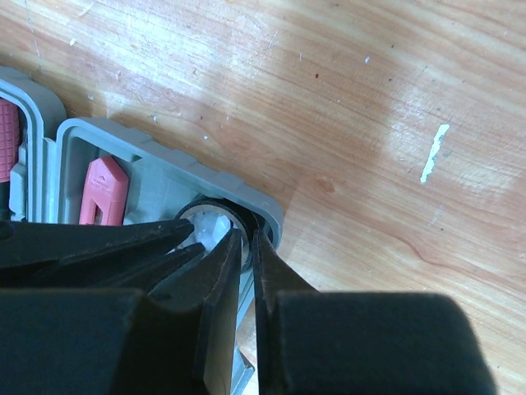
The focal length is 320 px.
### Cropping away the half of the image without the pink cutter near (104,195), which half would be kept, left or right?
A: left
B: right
A

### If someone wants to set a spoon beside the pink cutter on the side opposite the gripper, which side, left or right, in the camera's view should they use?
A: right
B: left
B

